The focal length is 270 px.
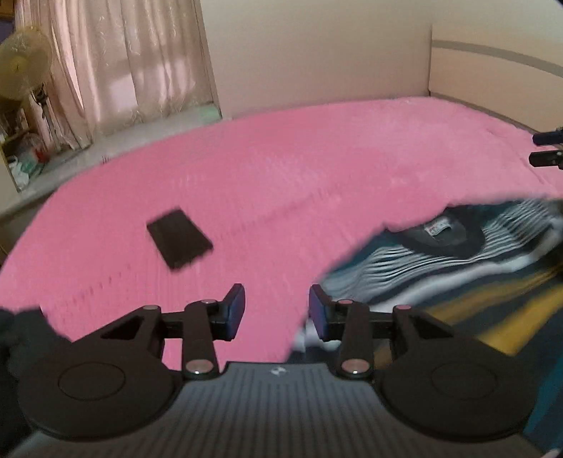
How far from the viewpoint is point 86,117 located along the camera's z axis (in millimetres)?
1426

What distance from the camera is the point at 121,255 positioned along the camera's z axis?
1.314ft

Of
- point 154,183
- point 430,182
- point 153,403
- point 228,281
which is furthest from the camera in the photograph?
point 154,183

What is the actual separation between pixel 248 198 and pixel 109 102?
1725 millimetres

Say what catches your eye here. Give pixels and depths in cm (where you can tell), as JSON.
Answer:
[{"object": "striped shirt", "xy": [444, 261]}, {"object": "flat black phone-like slab", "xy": [179, 237], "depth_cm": 41.7}, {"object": "fan", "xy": [22, 65]}, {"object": "pink bedcover", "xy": [283, 183], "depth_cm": 51.8}]

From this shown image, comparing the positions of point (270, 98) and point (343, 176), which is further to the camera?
point (270, 98)

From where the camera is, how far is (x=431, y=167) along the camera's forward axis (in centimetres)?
51.5

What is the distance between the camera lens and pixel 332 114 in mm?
939

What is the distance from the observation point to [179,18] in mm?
1284

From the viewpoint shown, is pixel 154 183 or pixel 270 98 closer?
pixel 154 183

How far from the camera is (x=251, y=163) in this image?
62.2 cm

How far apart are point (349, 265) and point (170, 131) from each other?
45.30 inches

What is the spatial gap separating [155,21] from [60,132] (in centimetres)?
100.8

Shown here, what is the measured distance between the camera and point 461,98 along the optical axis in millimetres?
1107

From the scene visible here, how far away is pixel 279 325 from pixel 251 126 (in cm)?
79.5

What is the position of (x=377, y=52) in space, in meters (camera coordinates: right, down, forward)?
(0.499, -0.910, 1.107)

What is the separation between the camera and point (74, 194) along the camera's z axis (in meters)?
0.678

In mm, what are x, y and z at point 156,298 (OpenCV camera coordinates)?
(-164, 90, 318)
